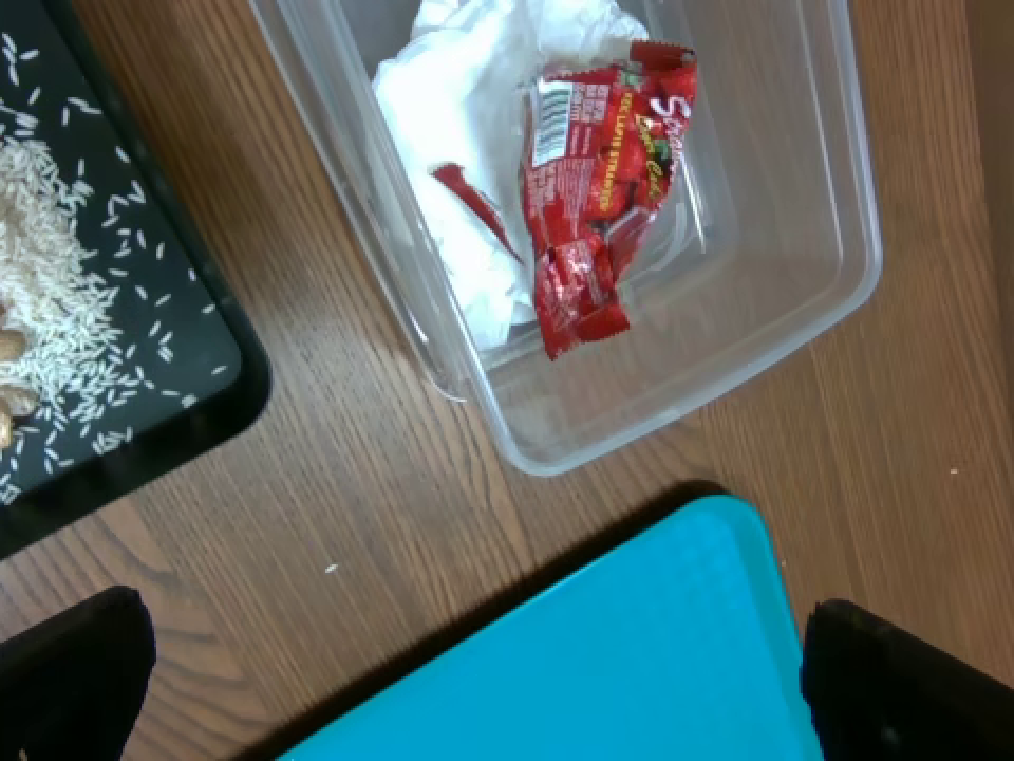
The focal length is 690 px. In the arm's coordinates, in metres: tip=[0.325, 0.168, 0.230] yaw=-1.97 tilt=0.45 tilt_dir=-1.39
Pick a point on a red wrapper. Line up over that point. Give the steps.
Red wrapper: pixel (594, 191)
Where the gripper would land: (284, 351)
Gap right in the picture ≈ 0.121 m
Gap up in the picture ≈ 0.070 m
Picture right, in the arm's axes = (cos(yaw), sin(yaw)) = (cos(-1.97), sin(-1.97)) = (-0.389, -0.921)
Picture up, in the arm's axes = (-sin(yaw), cos(yaw)) = (0.921, -0.389)
Move = gap right × picture right + gap up × picture up = 0.121 × (-0.389, -0.921) + 0.070 × (0.921, -0.389) = (0.017, -0.139) m
New position = tip + move = (0.325, 0.168) + (0.017, -0.139) = (0.342, 0.029) m
Distance to move = √(0.017² + (-0.139)²) = 0.140 m
Lined up already (within 0.02 m)? 0.140 ≥ 0.02, so no
